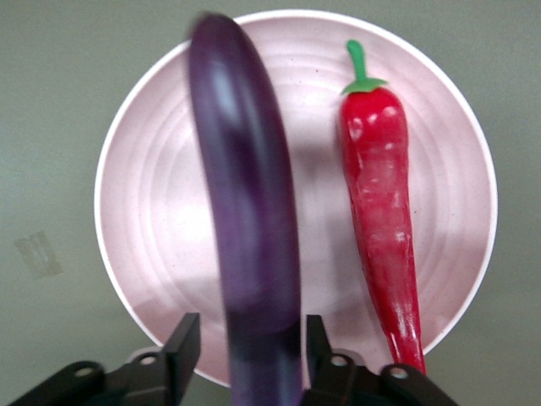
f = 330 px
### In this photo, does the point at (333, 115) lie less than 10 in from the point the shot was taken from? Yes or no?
Yes

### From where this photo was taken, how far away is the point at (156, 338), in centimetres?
Roughly 17.7 cm

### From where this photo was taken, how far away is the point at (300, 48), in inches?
Roughly 6.1 in

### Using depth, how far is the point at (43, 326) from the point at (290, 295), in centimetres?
Roughly 18.0 cm

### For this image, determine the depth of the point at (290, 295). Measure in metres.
Roughly 0.144 m

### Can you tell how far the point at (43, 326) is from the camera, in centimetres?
Roughly 21.5 cm

